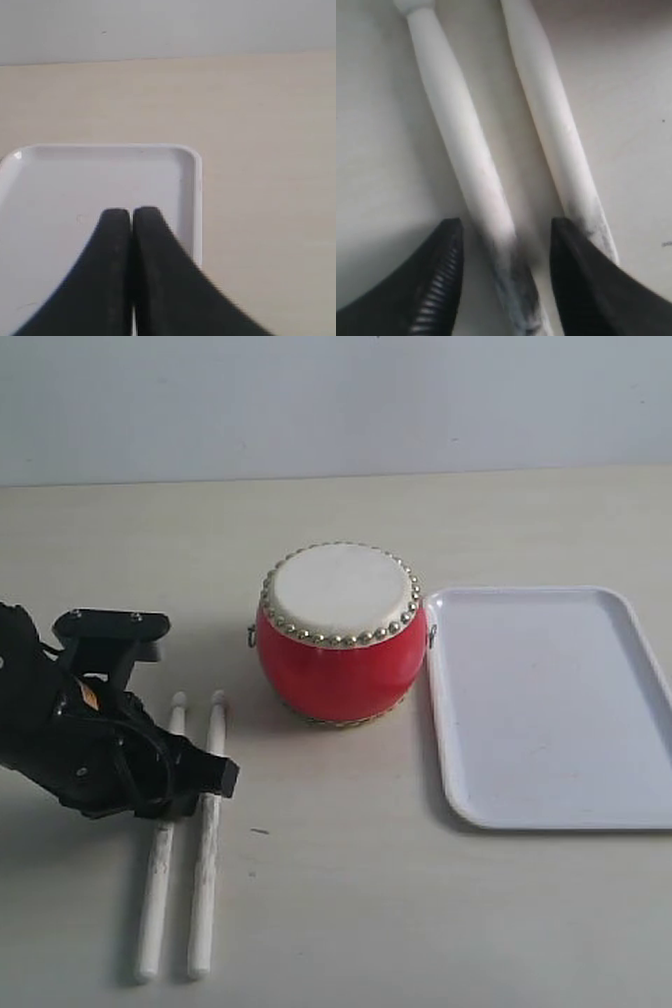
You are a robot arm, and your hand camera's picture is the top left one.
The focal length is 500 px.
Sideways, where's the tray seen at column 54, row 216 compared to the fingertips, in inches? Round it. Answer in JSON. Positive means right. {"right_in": -2}
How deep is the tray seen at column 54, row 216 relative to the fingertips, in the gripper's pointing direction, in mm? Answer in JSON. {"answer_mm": 259}
